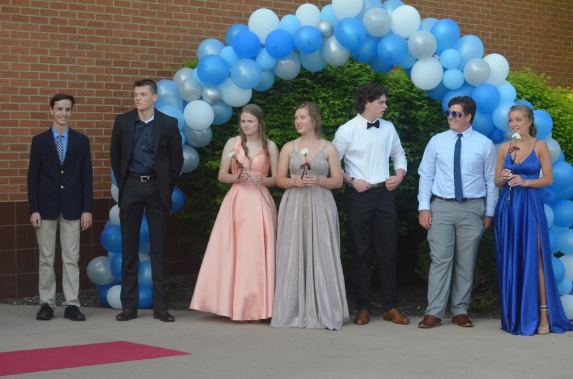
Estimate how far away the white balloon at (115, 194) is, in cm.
672.3
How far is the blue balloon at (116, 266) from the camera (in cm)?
678.5
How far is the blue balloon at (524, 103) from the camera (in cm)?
649.4
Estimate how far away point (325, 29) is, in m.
6.754
